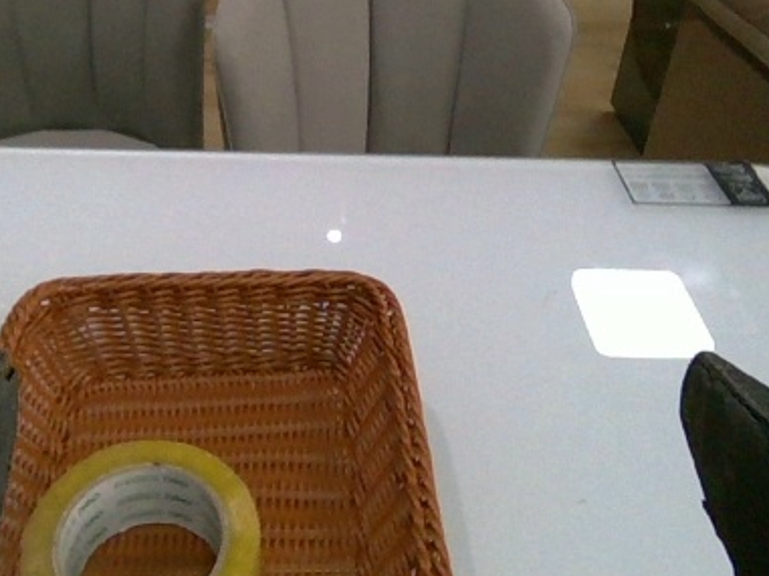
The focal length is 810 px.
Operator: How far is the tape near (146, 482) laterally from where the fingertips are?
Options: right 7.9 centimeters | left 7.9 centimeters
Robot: left 7.9 centimeters
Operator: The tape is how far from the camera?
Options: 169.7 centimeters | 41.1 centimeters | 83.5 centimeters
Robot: 41.1 centimeters
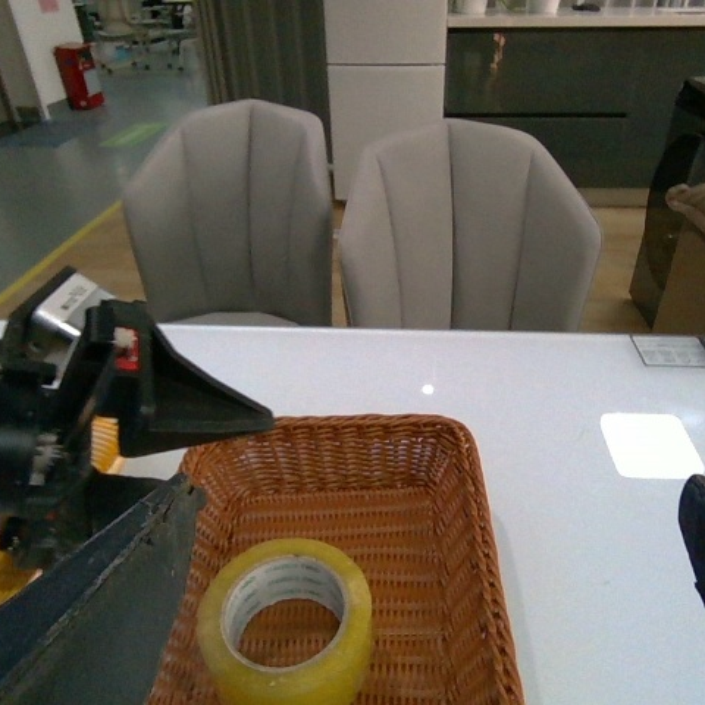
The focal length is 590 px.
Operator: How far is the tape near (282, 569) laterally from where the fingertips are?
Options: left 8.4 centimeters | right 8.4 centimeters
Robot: left 8.4 centimeters
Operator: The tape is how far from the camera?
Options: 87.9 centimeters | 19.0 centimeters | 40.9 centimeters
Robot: 40.9 centimeters
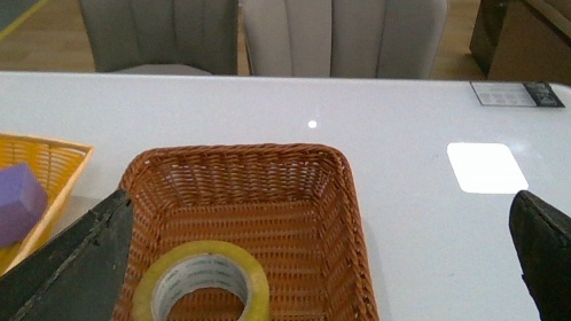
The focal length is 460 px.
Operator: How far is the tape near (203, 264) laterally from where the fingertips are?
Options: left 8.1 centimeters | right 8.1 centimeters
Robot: left 8.1 centimeters
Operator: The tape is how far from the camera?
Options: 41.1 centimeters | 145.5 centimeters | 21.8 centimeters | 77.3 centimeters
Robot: 41.1 centimeters
